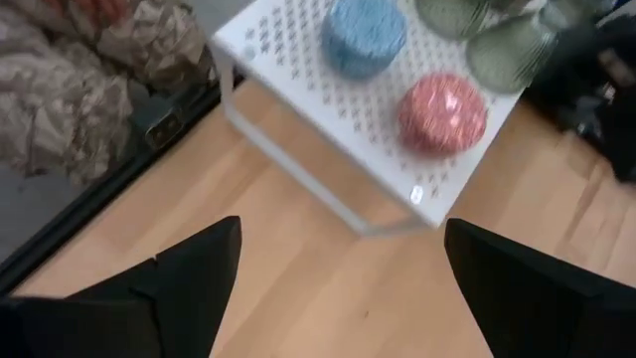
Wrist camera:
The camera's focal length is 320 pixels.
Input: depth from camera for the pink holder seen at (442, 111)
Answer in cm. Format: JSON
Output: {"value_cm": 22.7}
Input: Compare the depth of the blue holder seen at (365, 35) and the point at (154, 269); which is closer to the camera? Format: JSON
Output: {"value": "point at (154, 269)"}
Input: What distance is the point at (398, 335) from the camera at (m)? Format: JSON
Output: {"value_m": 0.373}
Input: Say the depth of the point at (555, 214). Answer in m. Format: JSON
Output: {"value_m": 0.462}
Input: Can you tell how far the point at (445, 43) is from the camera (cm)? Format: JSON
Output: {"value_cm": 29.5}
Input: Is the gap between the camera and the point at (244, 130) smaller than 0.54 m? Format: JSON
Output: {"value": true}
